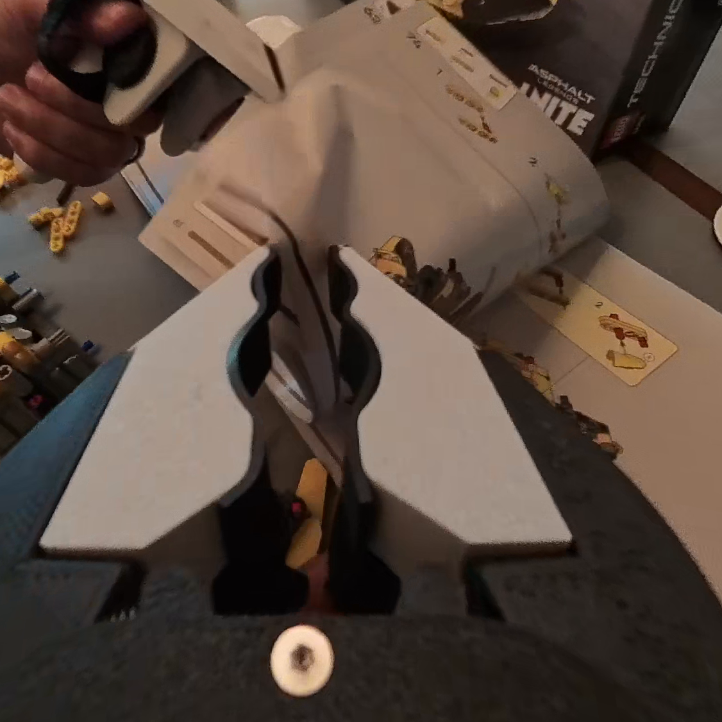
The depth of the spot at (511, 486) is 0.08 metres.
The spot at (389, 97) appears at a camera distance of 0.17 metres.
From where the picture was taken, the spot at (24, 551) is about 0.06 metres away.
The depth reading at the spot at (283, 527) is 0.21 metres.
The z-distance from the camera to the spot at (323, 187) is 0.15 metres.
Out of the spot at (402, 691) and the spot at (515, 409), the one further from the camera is the spot at (515, 409).
